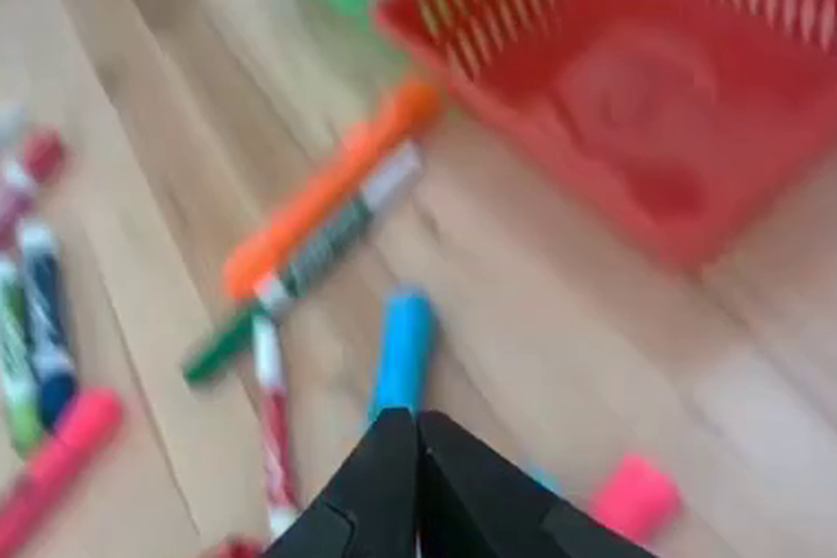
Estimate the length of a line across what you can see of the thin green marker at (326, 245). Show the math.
Real span ≈ 13.6 cm
Edges: (188, 382), (418, 155)
Span in the image = √((418 - 188)² + (382 - 155)²) = 323 px
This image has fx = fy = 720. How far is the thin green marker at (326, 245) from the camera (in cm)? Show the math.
Depth = focal length × real span / span in the image = 720 × 13.6 / 323 = 30.3 cm
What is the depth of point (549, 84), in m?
0.283
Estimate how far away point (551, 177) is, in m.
0.270
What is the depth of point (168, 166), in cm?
37.3
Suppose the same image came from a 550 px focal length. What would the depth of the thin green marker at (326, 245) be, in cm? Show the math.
Depth = focal length × real span / span in the image = 550 × 13.6 / 323 = 23.2 cm
